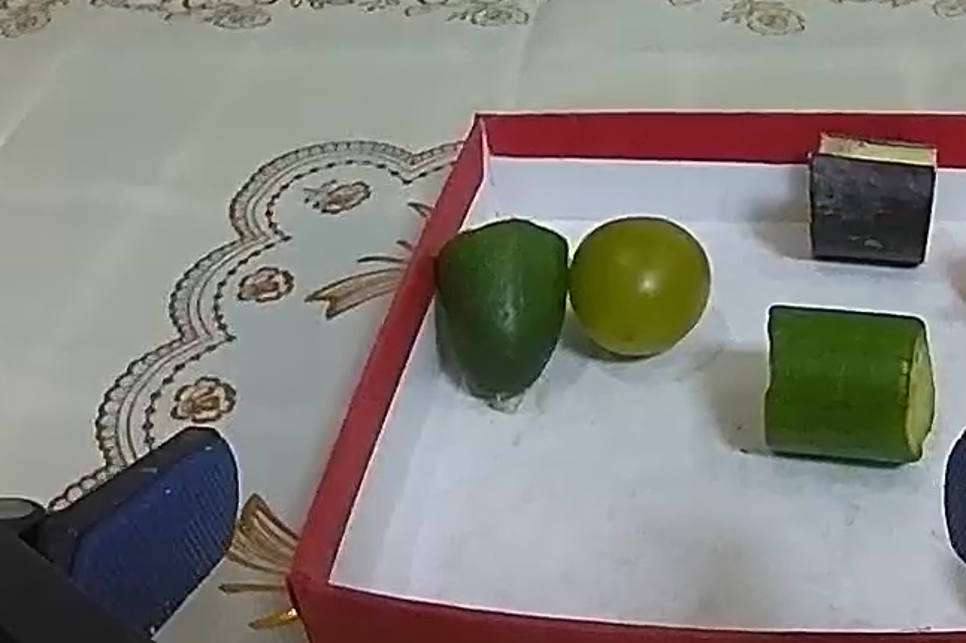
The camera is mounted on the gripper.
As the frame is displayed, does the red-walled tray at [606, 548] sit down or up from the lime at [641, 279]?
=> down
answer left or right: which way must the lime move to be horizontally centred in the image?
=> left
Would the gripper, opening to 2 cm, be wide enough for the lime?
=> no
